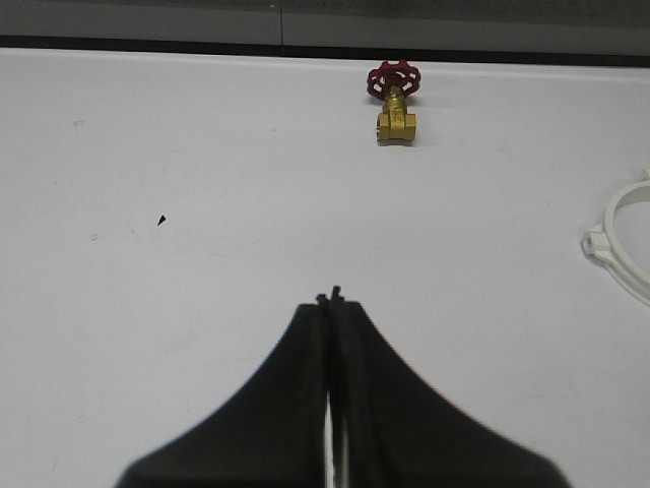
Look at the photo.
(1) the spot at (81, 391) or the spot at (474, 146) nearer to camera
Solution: The spot at (81, 391).
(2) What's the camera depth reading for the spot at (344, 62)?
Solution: 55.2 centimeters.
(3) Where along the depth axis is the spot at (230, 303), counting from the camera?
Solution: 36.5 centimeters.
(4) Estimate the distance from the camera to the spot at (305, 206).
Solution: 42.4 centimeters.
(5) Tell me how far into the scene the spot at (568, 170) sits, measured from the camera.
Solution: 45.6 centimeters.
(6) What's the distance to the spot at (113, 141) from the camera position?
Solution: 46.6 centimeters.
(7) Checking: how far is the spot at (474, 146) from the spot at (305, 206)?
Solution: 17.6 centimeters.
